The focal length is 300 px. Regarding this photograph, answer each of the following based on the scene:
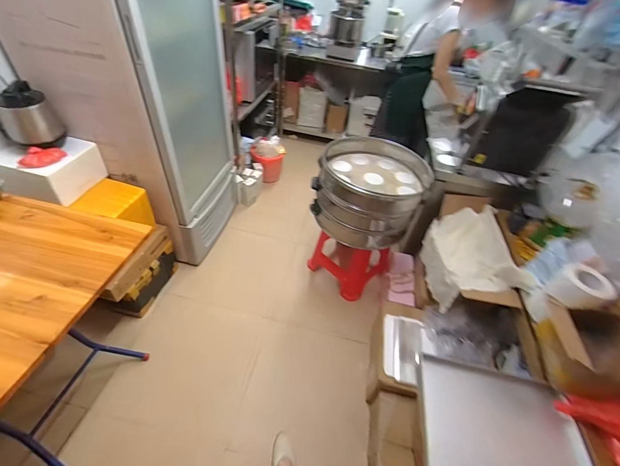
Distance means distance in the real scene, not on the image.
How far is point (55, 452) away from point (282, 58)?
278.0 cm

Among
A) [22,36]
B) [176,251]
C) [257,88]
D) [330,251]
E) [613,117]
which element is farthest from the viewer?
[257,88]

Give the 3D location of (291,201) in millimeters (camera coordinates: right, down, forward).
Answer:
(-143, -246, 2334)

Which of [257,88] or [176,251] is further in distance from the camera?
[257,88]

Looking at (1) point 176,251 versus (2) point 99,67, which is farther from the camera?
(1) point 176,251

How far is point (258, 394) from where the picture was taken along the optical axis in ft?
4.616

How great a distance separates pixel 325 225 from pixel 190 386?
3.286ft

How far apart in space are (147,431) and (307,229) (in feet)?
4.870

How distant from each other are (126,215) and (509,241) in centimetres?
171.6

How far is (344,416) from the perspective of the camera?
4.508ft

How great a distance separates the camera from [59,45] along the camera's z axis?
3.612 feet

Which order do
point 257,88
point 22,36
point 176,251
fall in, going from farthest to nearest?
point 257,88 → point 176,251 → point 22,36

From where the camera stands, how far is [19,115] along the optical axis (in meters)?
1.136

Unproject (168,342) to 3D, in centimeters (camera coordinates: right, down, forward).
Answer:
(-73.0, 56.5, 155.6)

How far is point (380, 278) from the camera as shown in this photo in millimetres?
2031

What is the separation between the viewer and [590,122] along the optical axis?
142.9cm

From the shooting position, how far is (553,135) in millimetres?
1204

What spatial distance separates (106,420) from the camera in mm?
1286

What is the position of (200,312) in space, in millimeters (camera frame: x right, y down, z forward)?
(-618, 445, 1704)

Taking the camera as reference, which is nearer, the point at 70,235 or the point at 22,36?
the point at 70,235

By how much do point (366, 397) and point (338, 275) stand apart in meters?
0.674

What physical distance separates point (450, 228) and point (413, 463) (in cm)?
98.4

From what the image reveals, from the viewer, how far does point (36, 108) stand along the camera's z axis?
1.180 m
